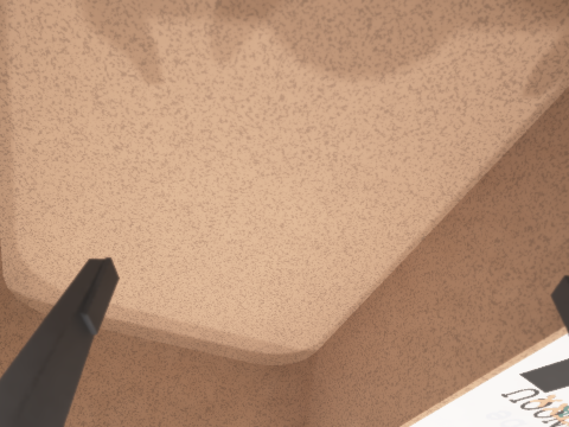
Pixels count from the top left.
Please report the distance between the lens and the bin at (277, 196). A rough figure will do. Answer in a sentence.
It's roughly 17 centimeters from the lens.
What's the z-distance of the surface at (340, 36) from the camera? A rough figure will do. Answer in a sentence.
It's about 13 centimeters away.
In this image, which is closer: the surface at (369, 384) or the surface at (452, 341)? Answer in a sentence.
The surface at (452, 341) is nearer the lens.
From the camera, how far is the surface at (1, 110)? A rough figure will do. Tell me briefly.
Estimated at 15 centimeters.
